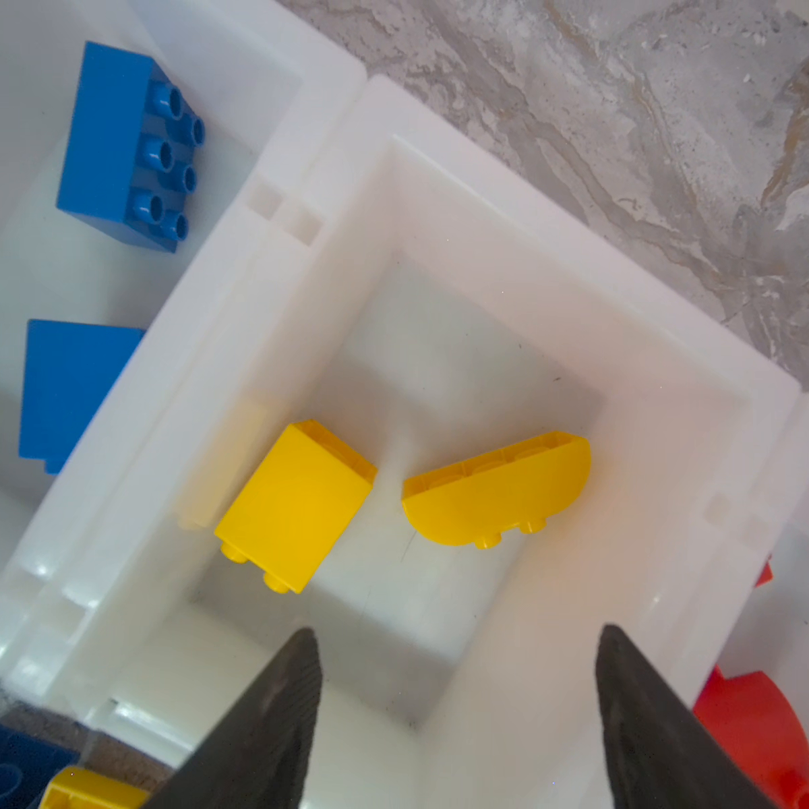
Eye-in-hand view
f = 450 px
Question: Which side of the side-lying blue brick at pixel [129, 178] do I put my fingers on to slide it farther from the gripper, left or right, in the camera view?
[A] right
[B] left
Answer: [A]

Question: Imagine a barrier running down the right edge of the frame. Which would be nearer to it sideways, the yellow lego at pixel [296, 507] or the side-lying blue brick at pixel [129, 178]?
[A] the yellow lego
[B] the side-lying blue brick
Answer: [A]

